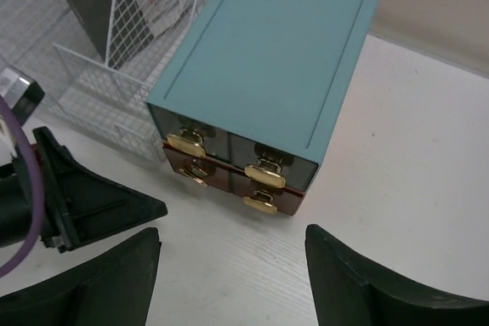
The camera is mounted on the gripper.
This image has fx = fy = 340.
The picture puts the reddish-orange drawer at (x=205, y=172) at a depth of 38.2 centimeters.
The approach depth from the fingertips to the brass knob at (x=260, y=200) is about 14.5 centimeters.
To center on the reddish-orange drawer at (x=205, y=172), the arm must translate left.
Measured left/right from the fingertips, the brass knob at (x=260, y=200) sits 2.4 centimeters right.
